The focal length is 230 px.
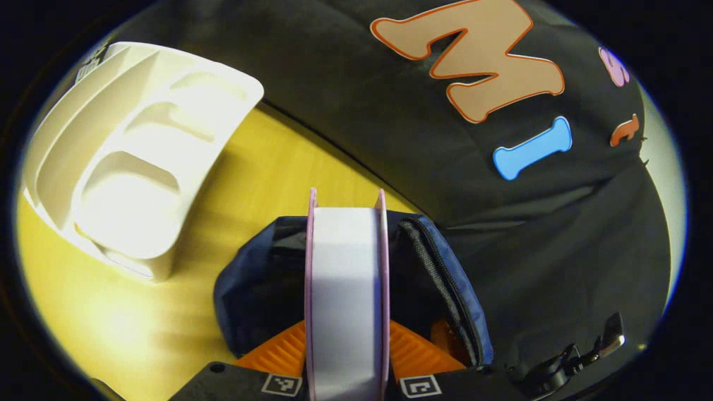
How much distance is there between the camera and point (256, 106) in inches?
17.69

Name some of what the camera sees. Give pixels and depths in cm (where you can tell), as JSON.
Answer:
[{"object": "black cloth wall", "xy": [336, 92], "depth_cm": 39.7}, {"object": "yellow wooden worktop", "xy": [110, 318]}]

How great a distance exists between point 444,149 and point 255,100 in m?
0.42

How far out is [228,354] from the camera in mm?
188

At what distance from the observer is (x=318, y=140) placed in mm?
557

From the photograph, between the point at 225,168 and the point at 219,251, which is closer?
the point at 219,251

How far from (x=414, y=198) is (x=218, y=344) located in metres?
0.66

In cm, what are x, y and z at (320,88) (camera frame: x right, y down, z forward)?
(-6.7, -25.0, 38.9)

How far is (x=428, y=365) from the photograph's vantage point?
0.230ft

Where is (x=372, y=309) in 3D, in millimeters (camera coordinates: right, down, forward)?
(8, 57, 94)

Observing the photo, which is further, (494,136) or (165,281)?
(494,136)

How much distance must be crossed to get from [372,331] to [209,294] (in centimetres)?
24.8

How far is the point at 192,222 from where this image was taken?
0.838ft

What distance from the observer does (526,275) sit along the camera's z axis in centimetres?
50.9

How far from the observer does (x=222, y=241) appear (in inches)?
11.02

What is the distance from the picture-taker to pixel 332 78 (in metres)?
0.37

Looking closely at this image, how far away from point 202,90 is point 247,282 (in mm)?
251

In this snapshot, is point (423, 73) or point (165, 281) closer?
point (165, 281)
